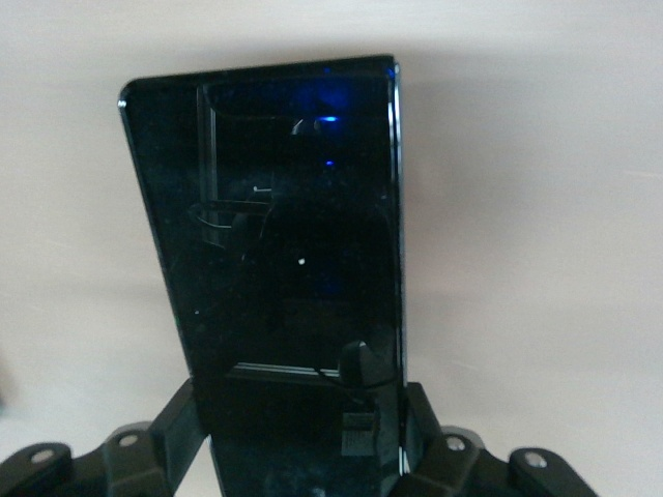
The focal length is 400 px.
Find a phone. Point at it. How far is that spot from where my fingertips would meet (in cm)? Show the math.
Where the fingertips would meet: at (307, 396), depth ≈ 16.4 cm
Phone: at (267, 166), depth ≈ 10.4 cm
Forward = object depth − fingertip depth = 10.4 − 16.4 = -6.0 cm
Right of the fingertips ≈ -0.6 cm
Down from the fingertips ≈ -8.2 cm
Straight-line distance = √(forward² + right² + down²) = √((-6.0)² + (-0.6)² + (-8.2)²) = 10.2 cm
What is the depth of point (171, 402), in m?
0.132
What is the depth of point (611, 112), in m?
0.140
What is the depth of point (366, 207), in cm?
10.7
